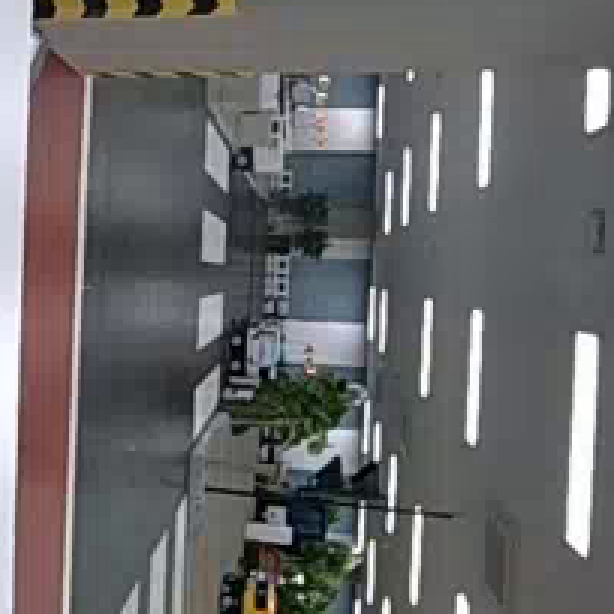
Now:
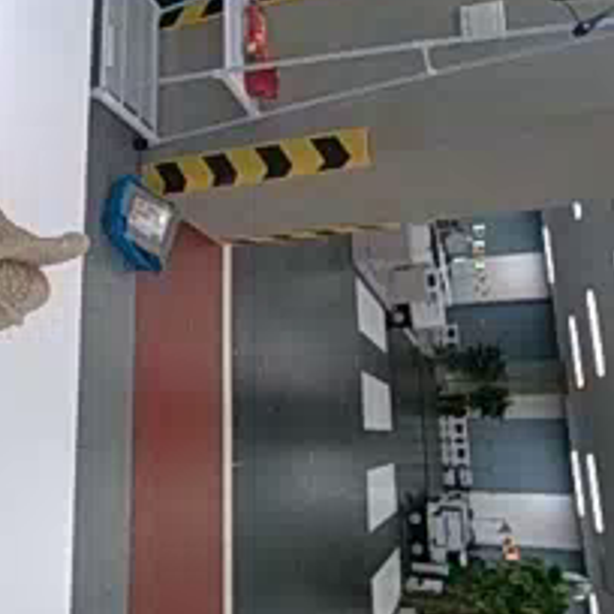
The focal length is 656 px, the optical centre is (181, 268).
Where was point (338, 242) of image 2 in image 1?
[193, 83]
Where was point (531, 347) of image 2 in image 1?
[352, 196]
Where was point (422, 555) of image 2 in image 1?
[239, 370]
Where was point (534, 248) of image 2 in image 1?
[369, 104]
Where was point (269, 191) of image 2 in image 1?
[137, 28]
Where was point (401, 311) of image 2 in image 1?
[245, 154]
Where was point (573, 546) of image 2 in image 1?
[359, 364]
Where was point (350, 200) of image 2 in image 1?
[214, 45]
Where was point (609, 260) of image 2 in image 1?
[427, 123]
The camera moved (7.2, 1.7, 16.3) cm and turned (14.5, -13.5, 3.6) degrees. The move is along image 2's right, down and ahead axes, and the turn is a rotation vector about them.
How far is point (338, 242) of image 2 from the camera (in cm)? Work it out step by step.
Match in image 1: (193, 83)
Lens distortion: small
Without the rotation = (193, 83) rotated by (-14.5, 13.5, -3.6) degrees = (342, 246)
Parallax in x = 342 - 338 = 4 px, too small to triangulate
Depth by eye ≈ 590.0 cm
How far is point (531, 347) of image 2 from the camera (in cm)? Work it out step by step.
Match in image 1: (352, 196)
Lens distortion: small
Without the rotation = (352, 196) rotated by (-14.5, 13.5, -3.6) degrees = (533, 348)
Parallax in x = 533 - 531 = 2 px, too small to triangulate
Depth by eye ≈ 1211.4 cm
